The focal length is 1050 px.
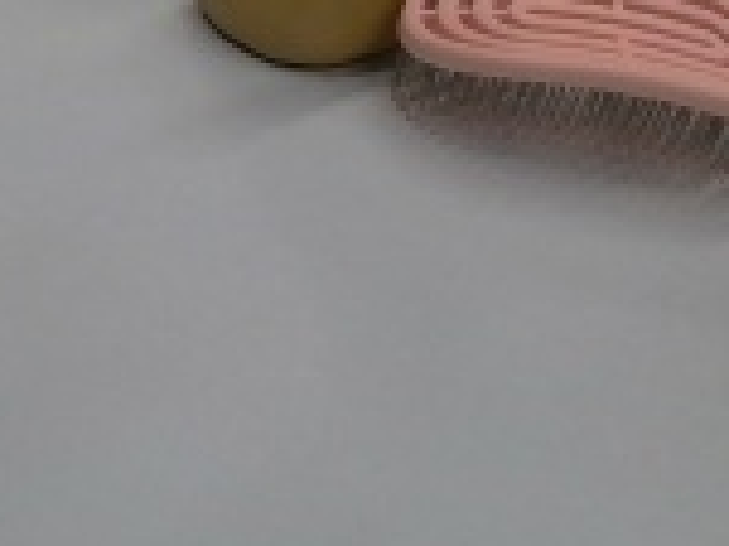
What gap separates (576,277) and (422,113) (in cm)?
7.7

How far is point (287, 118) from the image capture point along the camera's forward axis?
0.31m

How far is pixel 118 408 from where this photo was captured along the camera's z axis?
20.6 centimetres

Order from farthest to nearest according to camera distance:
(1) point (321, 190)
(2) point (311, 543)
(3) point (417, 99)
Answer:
(3) point (417, 99)
(1) point (321, 190)
(2) point (311, 543)

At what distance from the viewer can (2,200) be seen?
0.819ft

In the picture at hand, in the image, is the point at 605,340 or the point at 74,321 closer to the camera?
the point at 74,321

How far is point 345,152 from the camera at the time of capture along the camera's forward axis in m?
0.30

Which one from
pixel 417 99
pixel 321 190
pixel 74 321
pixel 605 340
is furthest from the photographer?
pixel 417 99

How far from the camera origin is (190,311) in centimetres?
23.3

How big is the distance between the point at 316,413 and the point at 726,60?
0.17 m

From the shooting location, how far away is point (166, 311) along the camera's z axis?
23.1 cm

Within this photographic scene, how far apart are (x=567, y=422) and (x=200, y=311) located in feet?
0.27

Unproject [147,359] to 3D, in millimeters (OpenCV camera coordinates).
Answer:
(-46, 18, 218)

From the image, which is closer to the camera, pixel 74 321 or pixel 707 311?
pixel 74 321

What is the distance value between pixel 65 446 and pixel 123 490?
0.01 m

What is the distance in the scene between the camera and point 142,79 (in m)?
0.31

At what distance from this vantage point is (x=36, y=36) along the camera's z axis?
12.42 inches

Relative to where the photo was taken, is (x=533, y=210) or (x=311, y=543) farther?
(x=533, y=210)

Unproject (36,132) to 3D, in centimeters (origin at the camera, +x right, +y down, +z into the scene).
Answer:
(-8.9, -3.8, 27.5)

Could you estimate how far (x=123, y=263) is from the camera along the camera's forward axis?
0.793 ft

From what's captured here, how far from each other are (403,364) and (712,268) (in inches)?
3.89

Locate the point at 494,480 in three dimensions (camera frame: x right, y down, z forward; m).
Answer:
(0.024, 0.041, 0.215)

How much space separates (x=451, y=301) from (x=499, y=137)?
8.3cm
